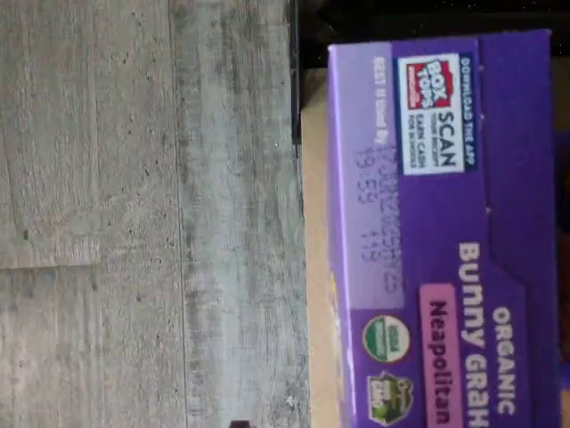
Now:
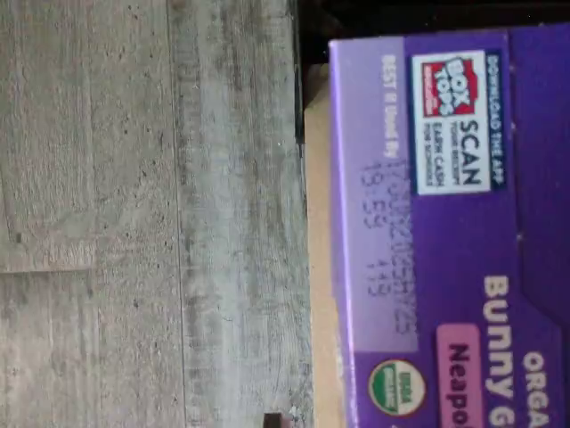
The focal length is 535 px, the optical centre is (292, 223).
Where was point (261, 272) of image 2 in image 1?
[259, 267]
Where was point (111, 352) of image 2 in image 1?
[115, 344]
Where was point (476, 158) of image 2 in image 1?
[452, 144]
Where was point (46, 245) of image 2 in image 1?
[52, 241]
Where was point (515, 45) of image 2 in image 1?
[484, 48]
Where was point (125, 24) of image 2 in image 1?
[129, 30]
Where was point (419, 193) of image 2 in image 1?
[405, 173]
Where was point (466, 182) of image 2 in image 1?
[443, 164]
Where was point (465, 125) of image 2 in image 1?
[443, 116]
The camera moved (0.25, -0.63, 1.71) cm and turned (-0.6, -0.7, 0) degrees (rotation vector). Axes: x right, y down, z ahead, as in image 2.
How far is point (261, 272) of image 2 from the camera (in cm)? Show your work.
Match in image 1: (259, 267)
Lens distortion: small
Without the rotation = (259, 267) rotated by (0.6, 0.7, 0) degrees = (266, 261)
Parallax in y = 261 - 272 = -11 px
Pixels from centre = 261 - 223 = 38 px
Depth = (focal length * move down - pixels from centre * move ahead) / parallax = (535 * (-0.63) - 38 * 1.71) / (-11) = (-337.05 - 64.98) / (-11) = -402.03 / (-11) = 36.5 cm
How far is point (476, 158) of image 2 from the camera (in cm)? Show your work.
Match in image 1: (452, 144)
Lens distortion: small
Without the rotation = (452, 144) rotated by (0.6, 0.7, 0) degrees = (459, 138)
Parallax in y = 138 - 158 = -20 px
Pixels from centre = 138 - 223 = -85 px
Depth = (focal length * move down - pixels from centre * move ahead) / parallax = (535 * (-0.63) - (-85) * 1.71) / (-20) = (-337.05 - (-145.35)) / (-20) = -191.7 / (-20) = 9.6 cm
